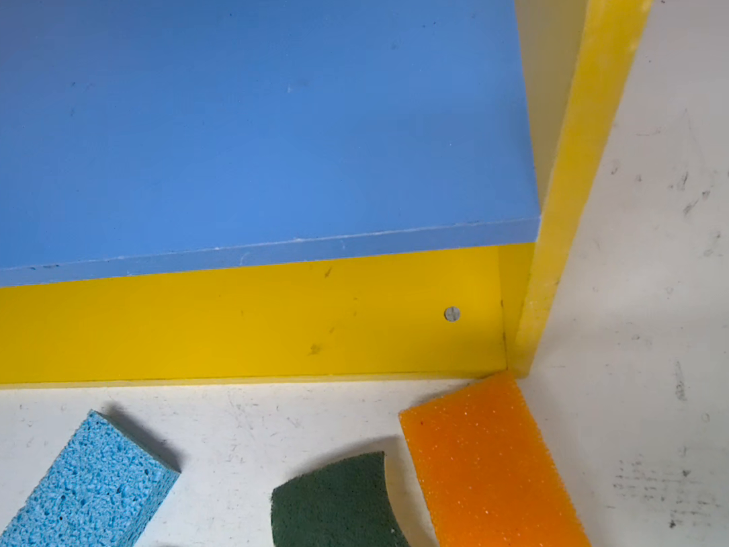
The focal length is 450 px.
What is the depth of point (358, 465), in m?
0.247
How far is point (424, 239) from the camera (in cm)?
15.5
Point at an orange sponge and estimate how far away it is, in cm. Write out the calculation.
Position in the image: (511, 537)
Edges: (435, 532), (565, 488)
Apparent span = √((565 − 435)² + (532 − 488)²) = 137 px
Real span ≈ 6.7 cm
Distance from the camera = focal length × real span ÷ apparent span = 450 × 6.7 ÷ 137 = 22.0 cm
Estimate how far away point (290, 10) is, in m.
0.212
